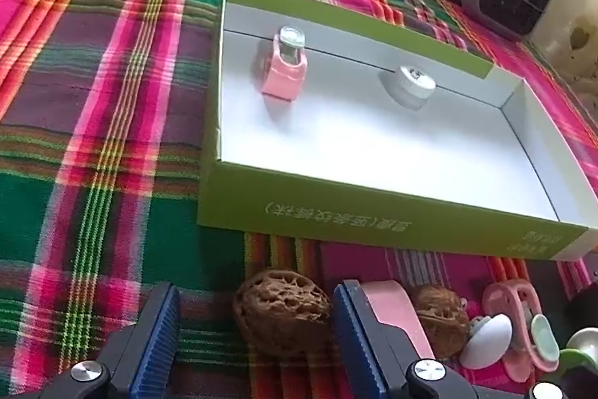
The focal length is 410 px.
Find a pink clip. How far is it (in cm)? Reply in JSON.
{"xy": [283, 81], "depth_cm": 20.1}
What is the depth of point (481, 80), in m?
0.270
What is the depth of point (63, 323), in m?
0.116
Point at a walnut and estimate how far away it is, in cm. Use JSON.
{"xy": [280, 309], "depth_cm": 12.1}
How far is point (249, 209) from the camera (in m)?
0.144
